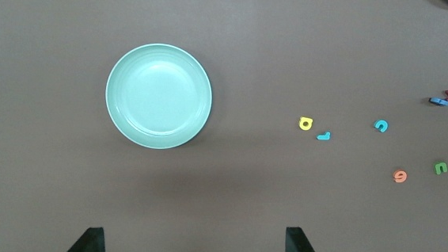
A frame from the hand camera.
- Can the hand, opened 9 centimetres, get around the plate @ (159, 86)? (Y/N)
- N
